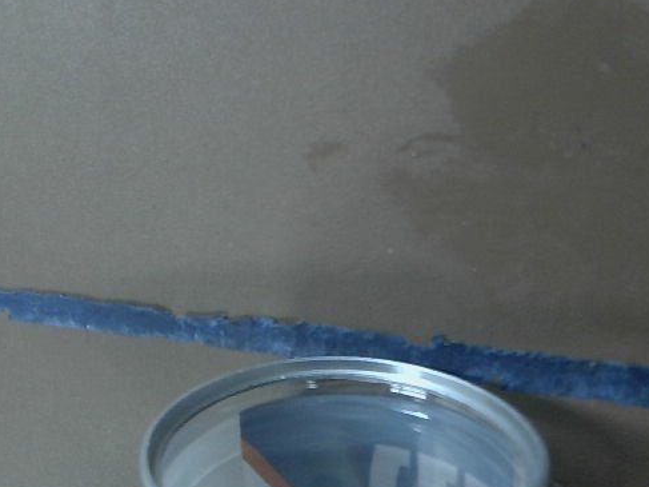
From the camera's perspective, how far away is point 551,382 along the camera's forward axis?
14.9 cm

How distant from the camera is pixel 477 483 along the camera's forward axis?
0.477ft

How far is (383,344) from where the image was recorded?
15.7cm

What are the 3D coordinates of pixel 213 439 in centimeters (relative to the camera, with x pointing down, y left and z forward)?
(4.7, 2.6, 14.8)

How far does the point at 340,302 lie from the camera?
157 millimetres

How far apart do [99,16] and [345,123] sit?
70 millimetres

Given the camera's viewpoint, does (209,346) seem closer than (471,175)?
No

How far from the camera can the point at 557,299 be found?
0.474ft

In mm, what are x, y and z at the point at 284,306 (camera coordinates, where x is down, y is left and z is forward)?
(16, 10, 161)

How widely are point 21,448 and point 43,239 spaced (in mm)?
70

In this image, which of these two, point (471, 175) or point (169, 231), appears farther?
point (169, 231)

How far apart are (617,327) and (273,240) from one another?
82mm

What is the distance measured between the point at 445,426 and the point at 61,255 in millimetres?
113

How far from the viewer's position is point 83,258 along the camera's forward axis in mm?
172

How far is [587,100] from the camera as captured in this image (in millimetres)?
134

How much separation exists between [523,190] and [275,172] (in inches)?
2.30

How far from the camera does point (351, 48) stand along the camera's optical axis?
14.3cm

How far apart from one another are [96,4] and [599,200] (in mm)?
130

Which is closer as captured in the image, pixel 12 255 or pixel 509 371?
pixel 509 371

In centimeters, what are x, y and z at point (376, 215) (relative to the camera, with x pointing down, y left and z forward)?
(-0.7, -1.2, 15.0)

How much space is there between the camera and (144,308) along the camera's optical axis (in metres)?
0.171
